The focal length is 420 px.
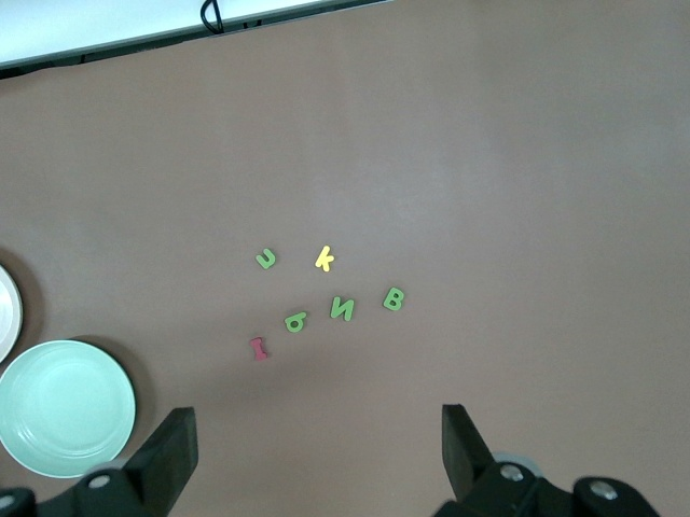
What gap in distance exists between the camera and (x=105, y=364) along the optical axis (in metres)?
0.605

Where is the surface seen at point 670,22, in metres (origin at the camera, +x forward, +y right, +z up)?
(0.610, 0.475, 0.351)

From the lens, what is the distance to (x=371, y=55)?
60.7 cm

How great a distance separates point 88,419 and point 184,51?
1.837 feet

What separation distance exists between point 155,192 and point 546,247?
58.2 cm

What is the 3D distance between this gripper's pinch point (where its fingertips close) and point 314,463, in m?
0.521

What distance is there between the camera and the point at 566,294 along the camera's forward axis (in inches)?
24.43

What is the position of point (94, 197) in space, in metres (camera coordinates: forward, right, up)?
(0.607, -0.371, 0.092)

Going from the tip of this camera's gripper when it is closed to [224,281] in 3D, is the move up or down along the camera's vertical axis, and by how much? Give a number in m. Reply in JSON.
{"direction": "up", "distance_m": 0.028}

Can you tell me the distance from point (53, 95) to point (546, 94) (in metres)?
0.723

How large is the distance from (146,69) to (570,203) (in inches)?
25.81

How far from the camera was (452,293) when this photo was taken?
61.8 cm

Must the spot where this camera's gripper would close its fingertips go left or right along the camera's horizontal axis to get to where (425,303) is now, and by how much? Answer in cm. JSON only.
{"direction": "right", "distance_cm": 12.6}

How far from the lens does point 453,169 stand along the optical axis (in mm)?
613

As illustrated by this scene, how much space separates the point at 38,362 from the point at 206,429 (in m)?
0.262

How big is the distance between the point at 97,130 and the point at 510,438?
765mm

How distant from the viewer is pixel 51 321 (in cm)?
61.1

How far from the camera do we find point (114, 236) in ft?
1.999

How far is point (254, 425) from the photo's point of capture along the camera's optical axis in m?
0.619

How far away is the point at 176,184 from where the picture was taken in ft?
1.997

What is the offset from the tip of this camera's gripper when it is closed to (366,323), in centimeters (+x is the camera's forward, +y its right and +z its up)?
(45.4, 3.9, -3.4)

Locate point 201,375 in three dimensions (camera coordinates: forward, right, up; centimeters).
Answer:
(61.6, -21.6, -17.1)
